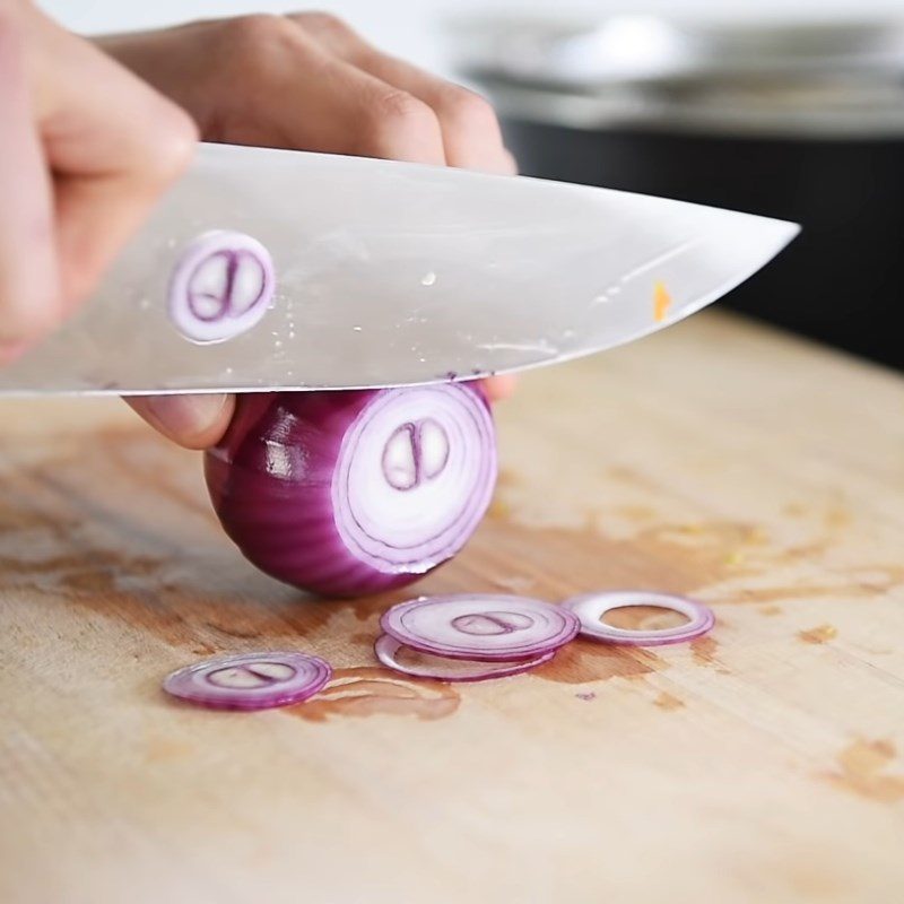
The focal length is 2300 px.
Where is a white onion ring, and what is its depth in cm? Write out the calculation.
Location: (479, 625)
Edge pixels: (380, 623), (579, 627)
Apparent size = sqrt((579 - 380)^2 + (627 - 623)^2) = 199 px
Actual size ≈ 4.2 cm
Depth = focal length * actual size / apparent size = 2300 * 4.2 / 199 = 48.5 cm
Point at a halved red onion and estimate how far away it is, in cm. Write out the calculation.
Location: (355, 483)
Edge pixels: (213, 501), (495, 462)
Apparent size = sqrt((495 - 213)^2 + (501 - 462)^2) = 285 px
Actual size ≈ 6.0 cm
Depth = focal length * actual size / apparent size = 2300 * 6.0 / 285 = 48.4 cm
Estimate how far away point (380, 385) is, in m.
0.476
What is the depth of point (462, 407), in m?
0.496
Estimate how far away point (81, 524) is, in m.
0.557
